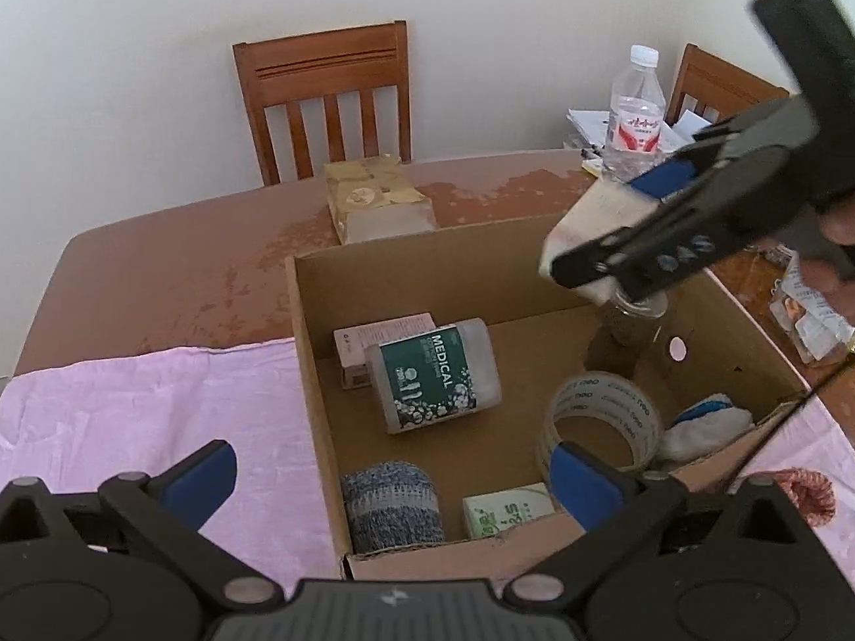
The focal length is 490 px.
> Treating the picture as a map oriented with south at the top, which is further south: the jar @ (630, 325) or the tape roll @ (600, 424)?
the jar
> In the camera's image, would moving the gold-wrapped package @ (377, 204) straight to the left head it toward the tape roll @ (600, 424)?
no
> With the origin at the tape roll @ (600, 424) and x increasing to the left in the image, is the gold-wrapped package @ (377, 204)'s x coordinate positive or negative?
positive
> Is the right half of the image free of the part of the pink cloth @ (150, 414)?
yes
